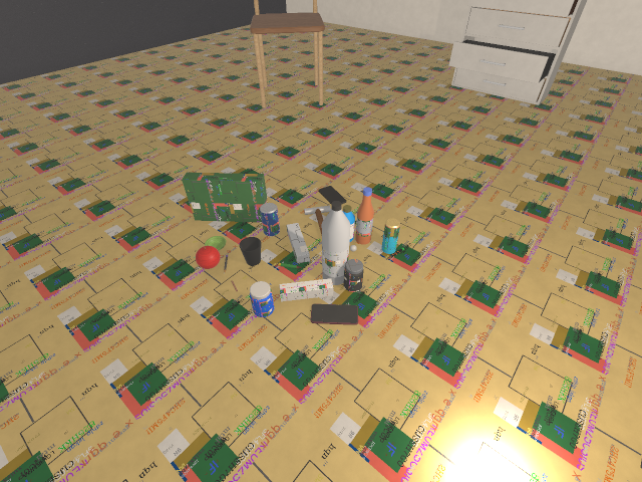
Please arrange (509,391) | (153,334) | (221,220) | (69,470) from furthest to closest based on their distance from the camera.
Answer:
(221,220)
(153,334)
(509,391)
(69,470)

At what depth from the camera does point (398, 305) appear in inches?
44.65

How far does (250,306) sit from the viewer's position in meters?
1.14

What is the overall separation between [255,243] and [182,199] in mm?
530

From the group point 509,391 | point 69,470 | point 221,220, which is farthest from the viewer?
point 221,220

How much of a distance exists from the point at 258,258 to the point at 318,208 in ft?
1.20

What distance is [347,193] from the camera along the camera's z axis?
1599 millimetres

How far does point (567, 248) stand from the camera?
1.32m

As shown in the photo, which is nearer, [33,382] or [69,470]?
[69,470]

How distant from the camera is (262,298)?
3.425 feet

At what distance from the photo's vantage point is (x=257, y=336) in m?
1.06

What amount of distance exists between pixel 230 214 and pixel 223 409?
0.77 m

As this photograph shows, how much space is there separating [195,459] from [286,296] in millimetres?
491

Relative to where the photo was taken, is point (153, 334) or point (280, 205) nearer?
point (153, 334)

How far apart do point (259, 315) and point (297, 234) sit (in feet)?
1.21

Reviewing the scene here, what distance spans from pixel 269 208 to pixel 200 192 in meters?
0.29

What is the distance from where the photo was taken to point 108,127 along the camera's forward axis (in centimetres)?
214.4

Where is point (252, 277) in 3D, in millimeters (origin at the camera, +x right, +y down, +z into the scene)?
(-240, 128, 1231)

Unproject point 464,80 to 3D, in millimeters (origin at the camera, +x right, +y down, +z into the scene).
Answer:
(1026, -1141, 2510)

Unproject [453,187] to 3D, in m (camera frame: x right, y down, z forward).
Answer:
(0.613, -0.248, 1.624)

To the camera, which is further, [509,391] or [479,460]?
[509,391]

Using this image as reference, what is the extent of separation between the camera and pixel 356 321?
1.08 m

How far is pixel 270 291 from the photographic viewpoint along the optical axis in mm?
1063
